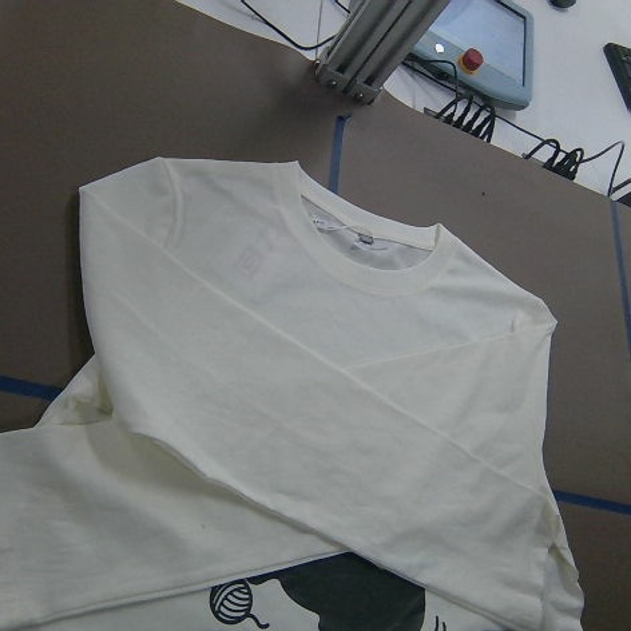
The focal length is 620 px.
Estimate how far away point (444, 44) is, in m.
0.883
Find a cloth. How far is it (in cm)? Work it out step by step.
Position in the image: (314, 381)
Edges: (271, 569), (275, 164)
Span in the image = √((275 − 271)² + (569 − 164)²) = 405 px
Real span ≈ 34.9 cm
Distance = focal length × real span ÷ span in the image = 620 × 34.9 ÷ 405 = 53.4 cm
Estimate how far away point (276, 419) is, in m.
0.490
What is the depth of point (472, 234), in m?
0.668
